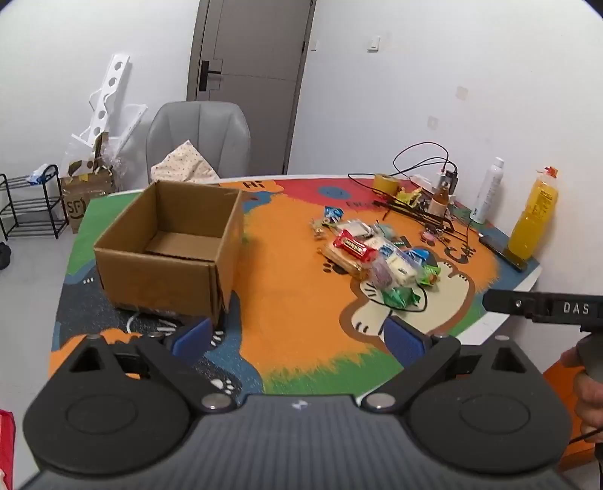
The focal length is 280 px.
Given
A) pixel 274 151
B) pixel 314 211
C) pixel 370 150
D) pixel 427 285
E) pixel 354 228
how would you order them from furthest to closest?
pixel 274 151, pixel 370 150, pixel 314 211, pixel 354 228, pixel 427 285

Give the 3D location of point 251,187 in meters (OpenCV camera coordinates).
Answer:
(-0.126, -0.171, 0.723)

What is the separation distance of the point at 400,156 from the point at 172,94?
5.283 feet

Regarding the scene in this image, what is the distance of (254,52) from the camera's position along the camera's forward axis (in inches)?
67.74

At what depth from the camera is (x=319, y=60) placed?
1729 mm

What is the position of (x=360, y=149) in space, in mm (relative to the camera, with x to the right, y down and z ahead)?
(356, -593, 1519)

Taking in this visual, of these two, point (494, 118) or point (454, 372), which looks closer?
point (454, 372)

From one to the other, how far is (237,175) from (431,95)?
37.60 inches

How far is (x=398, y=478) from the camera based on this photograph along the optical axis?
0.035m

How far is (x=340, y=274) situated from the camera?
47.1cm

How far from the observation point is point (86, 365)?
0.068 meters

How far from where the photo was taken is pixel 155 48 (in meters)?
1.384

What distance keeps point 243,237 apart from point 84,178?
1.617 m

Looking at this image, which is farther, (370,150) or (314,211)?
(370,150)

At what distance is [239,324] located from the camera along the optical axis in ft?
1.152

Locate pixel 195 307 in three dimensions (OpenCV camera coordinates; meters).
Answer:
(-0.122, 0.065, 0.309)

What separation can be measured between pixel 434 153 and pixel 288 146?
59.03 inches

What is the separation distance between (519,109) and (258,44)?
6.025ft

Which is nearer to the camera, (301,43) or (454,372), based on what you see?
(454,372)

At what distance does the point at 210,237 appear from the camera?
0.487 m

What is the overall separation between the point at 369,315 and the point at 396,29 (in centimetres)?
147.1

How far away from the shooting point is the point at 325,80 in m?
1.712

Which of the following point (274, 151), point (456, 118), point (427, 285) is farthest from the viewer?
point (274, 151)
